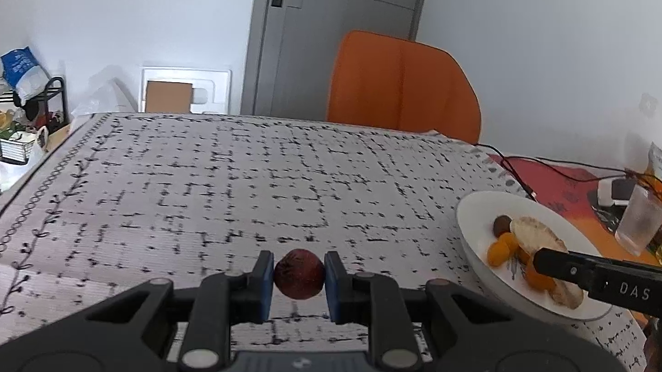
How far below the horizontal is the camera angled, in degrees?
30
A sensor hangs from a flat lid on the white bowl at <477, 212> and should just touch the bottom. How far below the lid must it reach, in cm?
3.4
